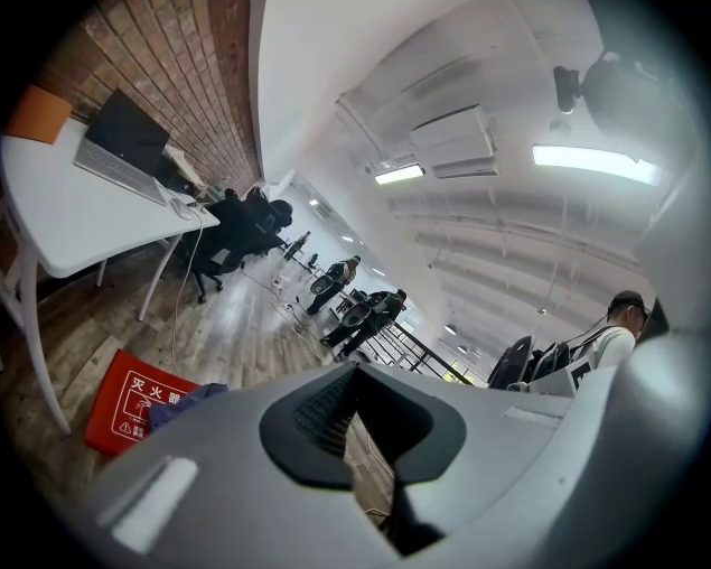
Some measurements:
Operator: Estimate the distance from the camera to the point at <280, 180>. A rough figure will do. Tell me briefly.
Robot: 330 cm.
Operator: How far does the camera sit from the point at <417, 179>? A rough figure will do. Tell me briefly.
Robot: It's 294 cm away.
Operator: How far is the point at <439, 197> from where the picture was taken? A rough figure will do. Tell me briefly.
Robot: The point at <439, 197> sits about 295 cm away.
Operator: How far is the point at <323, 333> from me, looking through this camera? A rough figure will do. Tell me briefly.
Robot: I'd estimate 296 cm.
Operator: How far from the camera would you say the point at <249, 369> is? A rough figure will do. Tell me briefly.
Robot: Its depth is about 105 cm.
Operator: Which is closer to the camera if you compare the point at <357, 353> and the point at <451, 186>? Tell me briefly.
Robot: I'd say the point at <451, 186>.
